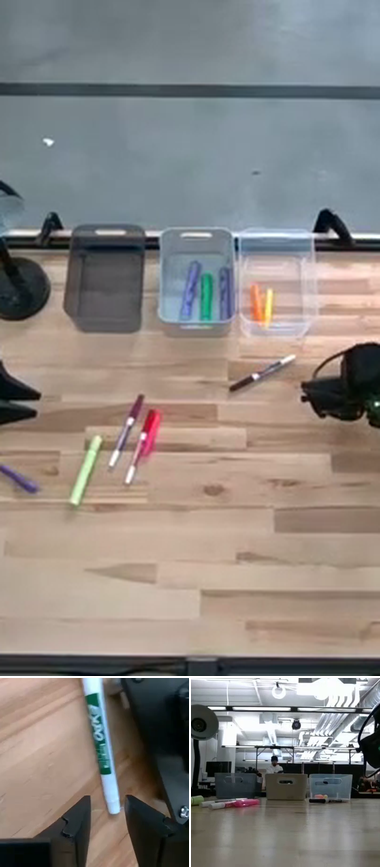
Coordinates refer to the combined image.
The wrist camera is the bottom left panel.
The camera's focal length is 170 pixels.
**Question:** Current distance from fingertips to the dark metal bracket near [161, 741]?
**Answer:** Something like 0.055 m.

